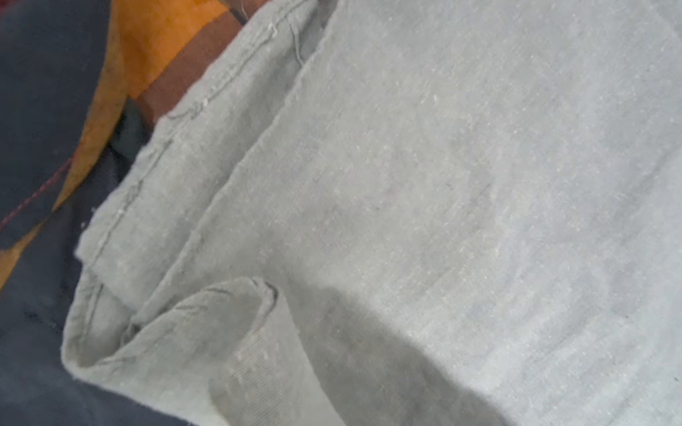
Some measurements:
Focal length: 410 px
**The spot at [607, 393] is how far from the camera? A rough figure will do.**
about 8 inches

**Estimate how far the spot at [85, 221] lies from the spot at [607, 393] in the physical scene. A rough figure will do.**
about 9 inches

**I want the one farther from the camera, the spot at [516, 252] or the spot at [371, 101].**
the spot at [516, 252]

